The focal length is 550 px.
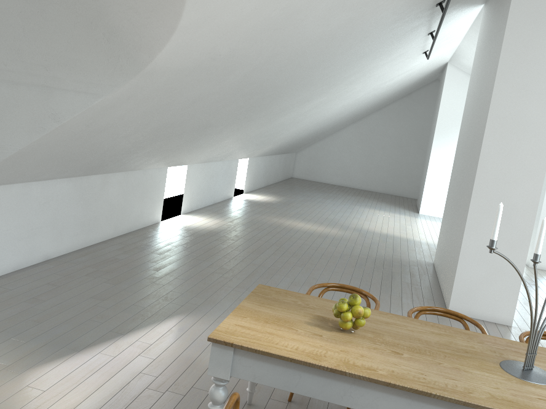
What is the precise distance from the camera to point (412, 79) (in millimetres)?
14446

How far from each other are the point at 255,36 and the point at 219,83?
0.97 metres

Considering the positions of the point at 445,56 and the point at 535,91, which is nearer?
the point at 535,91

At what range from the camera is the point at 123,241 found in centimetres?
730

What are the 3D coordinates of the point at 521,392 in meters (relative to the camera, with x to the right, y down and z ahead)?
(1.17, 0.88, 2.61)

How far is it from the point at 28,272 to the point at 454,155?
11944mm

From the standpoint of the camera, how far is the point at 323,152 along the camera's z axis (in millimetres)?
19563

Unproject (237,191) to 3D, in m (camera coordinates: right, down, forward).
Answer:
(-1.33, -0.49, 20.17)

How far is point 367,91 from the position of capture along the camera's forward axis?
1210 cm

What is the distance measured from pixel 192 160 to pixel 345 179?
1087cm

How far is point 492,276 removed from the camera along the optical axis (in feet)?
20.5

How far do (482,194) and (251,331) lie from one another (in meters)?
4.25

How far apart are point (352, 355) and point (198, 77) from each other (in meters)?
2.96

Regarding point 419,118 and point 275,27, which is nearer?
point 275,27

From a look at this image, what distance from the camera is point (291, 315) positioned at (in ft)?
10.3

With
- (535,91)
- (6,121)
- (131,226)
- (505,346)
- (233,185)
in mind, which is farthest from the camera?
(233,185)

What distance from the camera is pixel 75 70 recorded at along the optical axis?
4052 mm

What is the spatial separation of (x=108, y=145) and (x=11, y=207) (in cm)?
111

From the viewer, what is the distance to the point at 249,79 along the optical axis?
5.75 metres

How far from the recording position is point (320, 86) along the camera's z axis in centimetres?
834

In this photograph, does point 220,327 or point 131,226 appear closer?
point 220,327

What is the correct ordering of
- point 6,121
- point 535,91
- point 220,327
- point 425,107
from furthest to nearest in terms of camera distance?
point 425,107 > point 535,91 > point 6,121 > point 220,327

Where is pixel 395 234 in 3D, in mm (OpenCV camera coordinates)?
(2505, 607, 11199)
